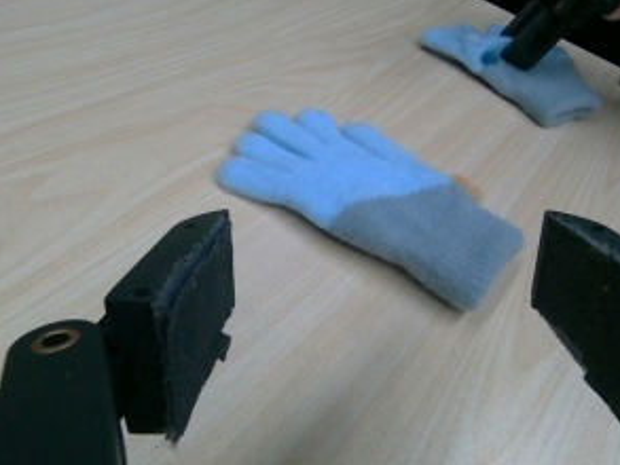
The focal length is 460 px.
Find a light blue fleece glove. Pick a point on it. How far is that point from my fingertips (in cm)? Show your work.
Where the fingertips would meet: pixel (386, 237), depth ≈ 11.2 cm
Light blue fleece glove: pixel (312, 165), depth ≈ 20.6 cm
Forward = object depth - fingertip depth = 20.6 - 11.2 = 9.4 cm
Right of the fingertips ≈ -2.4 cm
Down from the fingertips ≈ -2.7 cm
Distance = √(forward² + right² + down²) = √(9.4² + (-2.4)² + (-2.7)²) = 10.1 cm
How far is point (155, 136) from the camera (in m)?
0.21
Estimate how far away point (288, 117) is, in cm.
24.5
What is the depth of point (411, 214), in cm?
19.2
